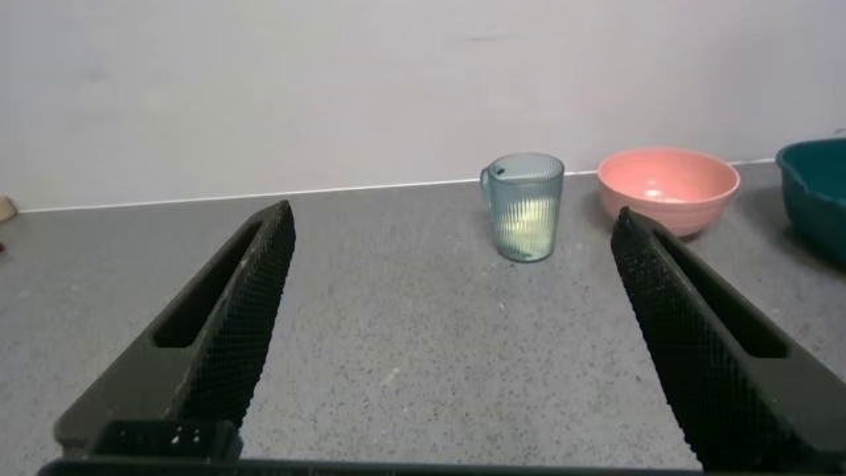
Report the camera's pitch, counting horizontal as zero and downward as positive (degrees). 33
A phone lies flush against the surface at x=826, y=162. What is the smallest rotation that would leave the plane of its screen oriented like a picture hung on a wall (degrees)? 18
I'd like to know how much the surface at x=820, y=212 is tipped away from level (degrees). 71
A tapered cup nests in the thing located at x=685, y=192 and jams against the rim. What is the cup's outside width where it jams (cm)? 13.3
